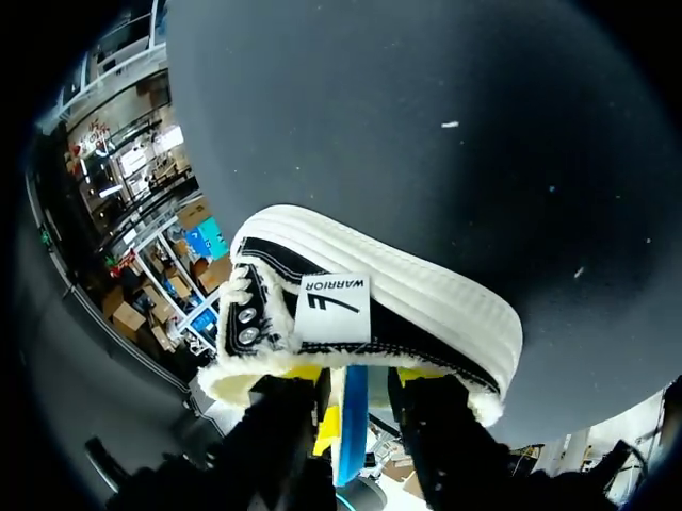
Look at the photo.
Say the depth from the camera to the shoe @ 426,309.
9.5 centimetres

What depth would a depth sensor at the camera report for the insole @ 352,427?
8.6 centimetres

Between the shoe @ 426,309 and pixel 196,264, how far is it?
300.9 centimetres

